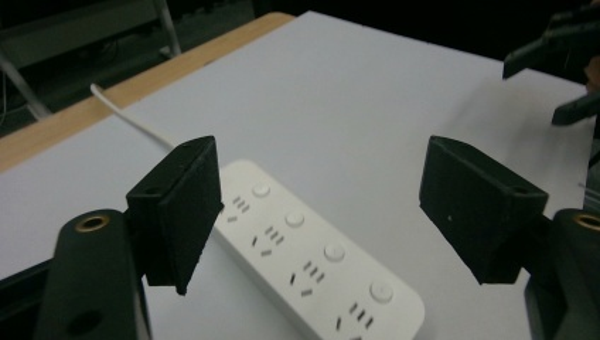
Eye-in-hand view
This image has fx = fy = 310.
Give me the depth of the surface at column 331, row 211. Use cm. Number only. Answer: 29.0
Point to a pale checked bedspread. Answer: not visible
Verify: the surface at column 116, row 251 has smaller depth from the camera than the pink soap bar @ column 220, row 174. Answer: not in frame
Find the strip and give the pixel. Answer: column 304, row 261
